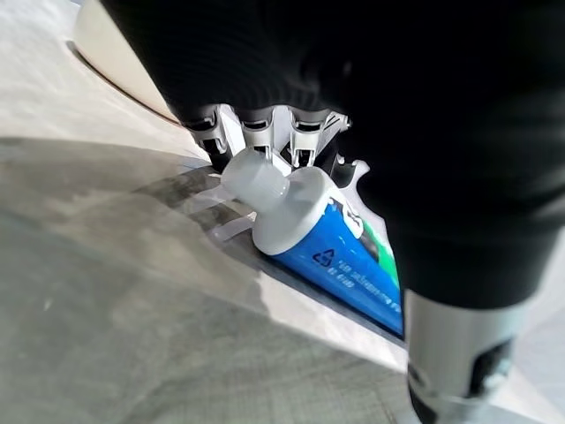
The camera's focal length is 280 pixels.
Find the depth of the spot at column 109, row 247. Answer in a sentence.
Judging by eye, the spot at column 109, row 247 is 0.099 m from the camera.
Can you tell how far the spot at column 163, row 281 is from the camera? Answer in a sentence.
From where the picture was taken, the spot at column 163, row 281 is about 0.123 m away.
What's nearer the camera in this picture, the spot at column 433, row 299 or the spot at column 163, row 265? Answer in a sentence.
The nearer to the camera, of the spot at column 433, row 299 and the spot at column 163, row 265, is the spot at column 433, row 299.
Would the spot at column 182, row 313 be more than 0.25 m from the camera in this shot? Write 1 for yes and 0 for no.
0
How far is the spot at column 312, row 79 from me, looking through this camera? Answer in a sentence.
Measured from the camera, the spot at column 312, row 79 is 0.060 m away.
